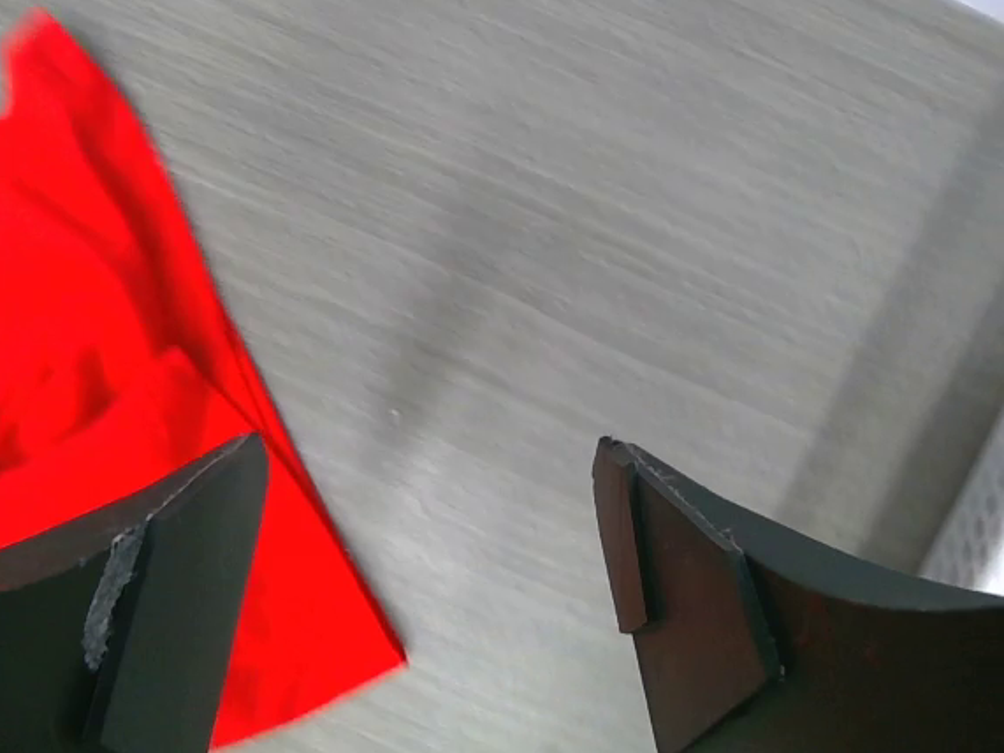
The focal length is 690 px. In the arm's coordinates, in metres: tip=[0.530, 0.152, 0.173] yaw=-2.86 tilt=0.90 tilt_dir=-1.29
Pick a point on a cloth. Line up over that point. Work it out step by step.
Cloth: pixel (64, 363)
Spot straight below the gripper: (437, 422)
Error right in the image: about -0.160 m
Error up in the image: about 0.024 m
Image right, in the arm's axes = (cos(yaw), sin(yaw)) = (cos(-2.86), sin(-2.86)) = (-0.961, -0.278)
Image up, in the arm's axes = (-sin(yaw), cos(yaw)) = (0.278, -0.961)
Move = error right * image right + error up * image up = -0.160 * (-0.961, -0.278) + 0.024 * (0.278, -0.961) = (0.160, 0.021) m
Goal = tip + move = (0.530, 0.152) + (0.160, 0.021) = (0.690, 0.173) m
Length of the move = sqrt(0.160^2 + 0.021^2) = 0.161 m
Lined up to begin with (within 0.02 m)? 0.161 >= 0.02, so no
